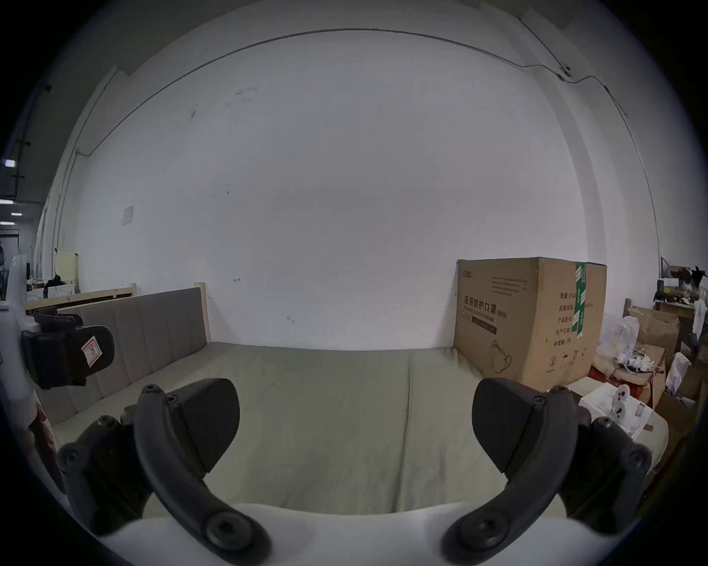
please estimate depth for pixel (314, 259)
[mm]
1099mm.

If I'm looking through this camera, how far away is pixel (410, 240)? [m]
1.08m.

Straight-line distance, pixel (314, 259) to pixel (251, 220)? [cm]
45cm.

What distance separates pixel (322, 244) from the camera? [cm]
109cm.

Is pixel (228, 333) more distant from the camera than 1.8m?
No.

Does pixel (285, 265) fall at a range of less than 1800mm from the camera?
Yes.

